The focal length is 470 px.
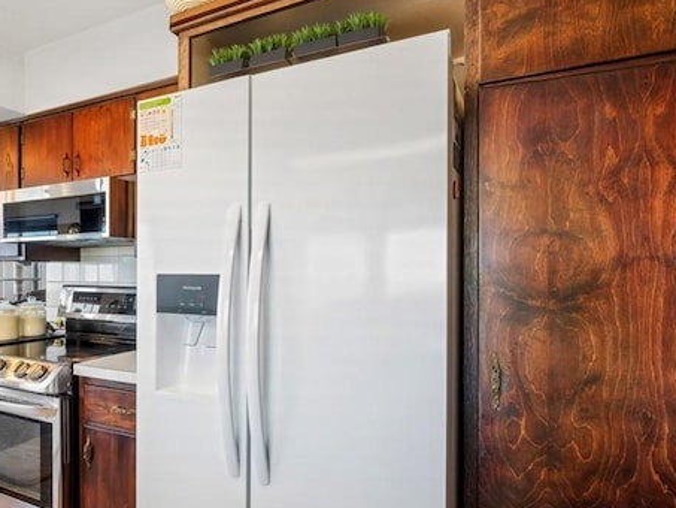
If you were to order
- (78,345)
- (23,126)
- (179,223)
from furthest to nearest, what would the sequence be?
(23,126) > (78,345) > (179,223)

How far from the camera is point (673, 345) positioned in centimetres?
112

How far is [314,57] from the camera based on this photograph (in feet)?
4.72

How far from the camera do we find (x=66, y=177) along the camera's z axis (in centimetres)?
250

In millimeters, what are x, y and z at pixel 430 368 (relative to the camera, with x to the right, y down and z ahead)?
(211, 269, 1118)

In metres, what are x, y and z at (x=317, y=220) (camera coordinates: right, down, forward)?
(-0.06, -0.09, 1.22)

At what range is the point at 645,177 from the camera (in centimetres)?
115

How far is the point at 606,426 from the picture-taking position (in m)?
1.15

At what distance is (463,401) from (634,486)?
1.29ft

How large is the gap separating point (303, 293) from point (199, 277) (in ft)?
1.12

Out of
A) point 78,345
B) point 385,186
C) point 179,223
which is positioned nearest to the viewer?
point 385,186

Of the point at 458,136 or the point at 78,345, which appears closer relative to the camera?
the point at 458,136

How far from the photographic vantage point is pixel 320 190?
1228mm

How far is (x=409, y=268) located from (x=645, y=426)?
2.07 feet

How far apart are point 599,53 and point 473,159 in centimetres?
35

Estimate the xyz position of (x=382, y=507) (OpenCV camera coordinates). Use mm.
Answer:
(105, 620, 1141)

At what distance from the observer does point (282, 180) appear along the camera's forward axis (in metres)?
1.27

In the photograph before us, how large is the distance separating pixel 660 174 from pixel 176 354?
4.49ft

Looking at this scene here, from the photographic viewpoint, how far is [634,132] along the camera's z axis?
3.81 feet

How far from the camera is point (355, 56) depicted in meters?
1.23

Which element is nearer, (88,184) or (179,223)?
(179,223)

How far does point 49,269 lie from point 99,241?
66 cm

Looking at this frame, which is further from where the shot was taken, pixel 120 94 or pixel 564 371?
pixel 120 94
